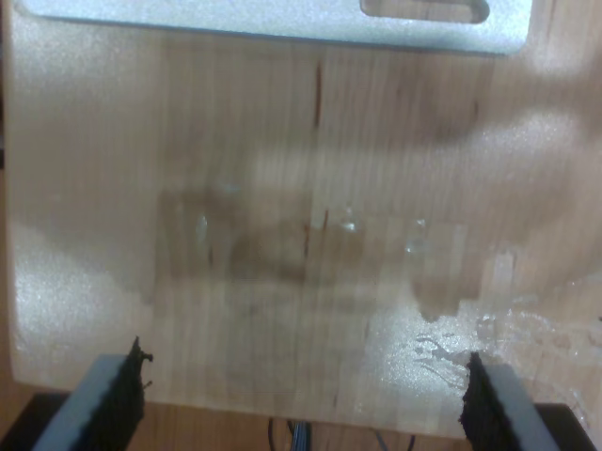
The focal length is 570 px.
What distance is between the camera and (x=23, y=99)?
163mm

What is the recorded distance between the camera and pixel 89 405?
0.332 ft

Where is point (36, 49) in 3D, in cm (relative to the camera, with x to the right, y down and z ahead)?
(-7.5, -4.8, 15.9)

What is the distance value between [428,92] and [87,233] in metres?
0.107

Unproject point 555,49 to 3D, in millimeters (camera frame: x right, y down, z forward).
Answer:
(65, -46, 151)

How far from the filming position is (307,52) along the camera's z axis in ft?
0.510

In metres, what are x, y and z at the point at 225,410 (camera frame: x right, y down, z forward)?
(-0.026, 0.059, 0.183)

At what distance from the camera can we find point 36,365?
18.3 cm

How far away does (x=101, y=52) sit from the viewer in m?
0.159

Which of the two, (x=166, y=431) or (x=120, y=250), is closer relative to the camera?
(x=120, y=250)

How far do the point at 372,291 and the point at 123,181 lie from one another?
0.261 feet

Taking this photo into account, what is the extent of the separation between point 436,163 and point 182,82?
0.074 m

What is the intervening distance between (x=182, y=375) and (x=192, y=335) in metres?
0.014

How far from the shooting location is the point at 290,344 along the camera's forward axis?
0.176m

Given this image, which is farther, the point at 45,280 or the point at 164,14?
the point at 45,280

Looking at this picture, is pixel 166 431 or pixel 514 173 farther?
pixel 166 431

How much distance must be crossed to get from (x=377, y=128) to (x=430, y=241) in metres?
0.036

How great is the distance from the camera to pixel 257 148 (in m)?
0.163

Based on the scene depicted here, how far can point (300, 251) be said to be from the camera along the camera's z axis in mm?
169

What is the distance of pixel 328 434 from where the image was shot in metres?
0.187

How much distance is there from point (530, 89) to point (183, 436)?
0.498ft
